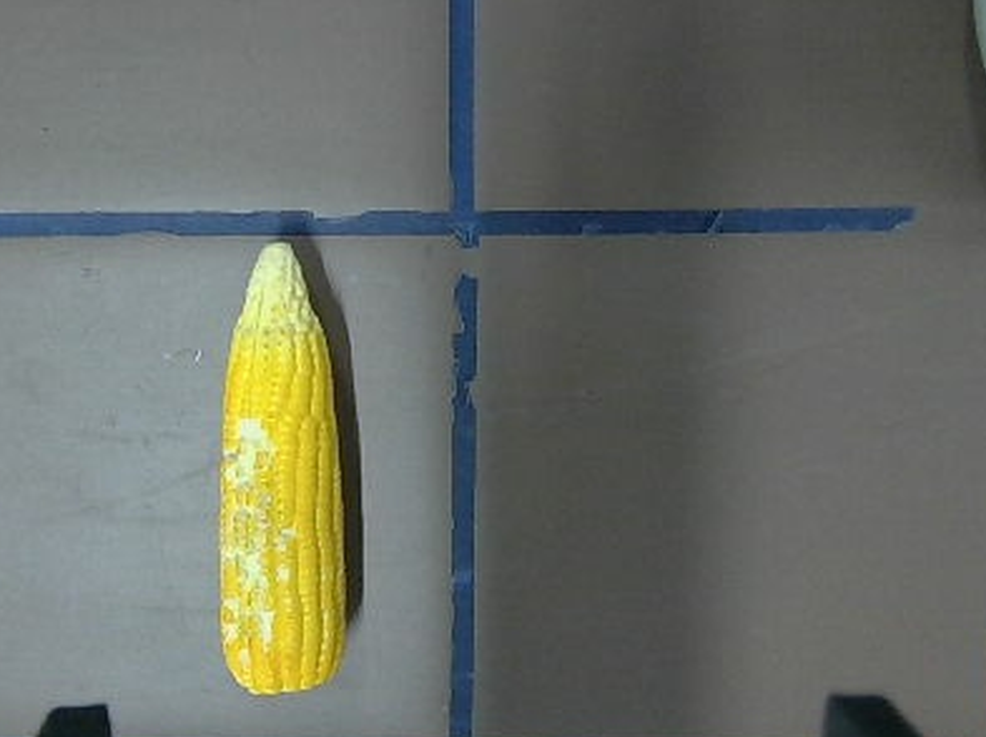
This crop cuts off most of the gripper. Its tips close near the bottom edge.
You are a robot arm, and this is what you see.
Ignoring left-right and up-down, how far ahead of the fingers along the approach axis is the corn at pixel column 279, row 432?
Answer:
About 29.4 cm
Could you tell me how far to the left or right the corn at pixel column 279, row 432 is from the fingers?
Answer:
4.9 cm to the left
